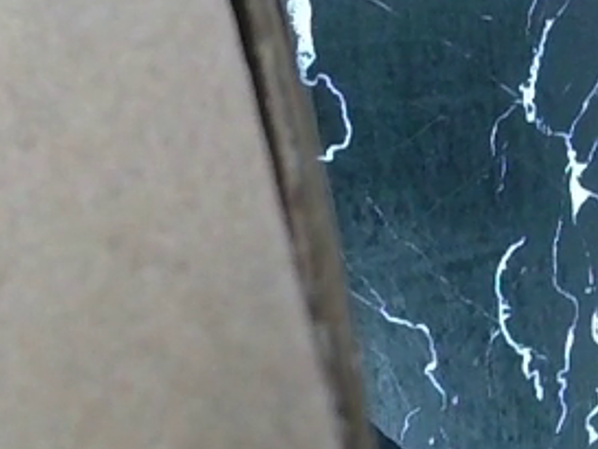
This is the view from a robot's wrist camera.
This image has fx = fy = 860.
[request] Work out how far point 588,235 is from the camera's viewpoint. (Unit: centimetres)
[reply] ~22.0 centimetres.
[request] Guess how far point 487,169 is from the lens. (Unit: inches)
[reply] ~8.6 inches.
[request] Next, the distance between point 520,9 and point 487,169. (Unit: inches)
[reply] ~1.7 inches.
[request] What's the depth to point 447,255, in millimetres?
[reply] ~217 millimetres.
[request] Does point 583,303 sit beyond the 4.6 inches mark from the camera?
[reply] Yes.
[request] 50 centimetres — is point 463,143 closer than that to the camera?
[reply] Yes.
